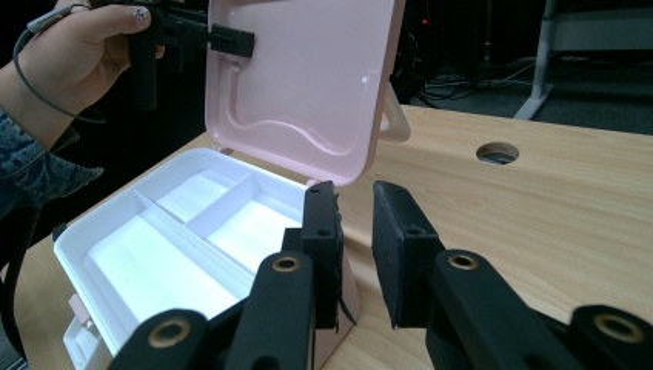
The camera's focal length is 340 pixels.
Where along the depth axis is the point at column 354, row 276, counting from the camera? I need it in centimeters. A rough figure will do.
34 cm
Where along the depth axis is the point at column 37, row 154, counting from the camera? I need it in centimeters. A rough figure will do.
30 cm
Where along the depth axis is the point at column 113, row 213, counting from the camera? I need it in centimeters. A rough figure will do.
31 cm
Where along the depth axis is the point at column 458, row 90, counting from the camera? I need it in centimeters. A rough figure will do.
187 cm
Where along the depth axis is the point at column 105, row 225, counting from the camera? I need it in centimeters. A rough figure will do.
31 cm
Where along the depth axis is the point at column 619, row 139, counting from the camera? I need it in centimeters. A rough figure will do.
39 cm
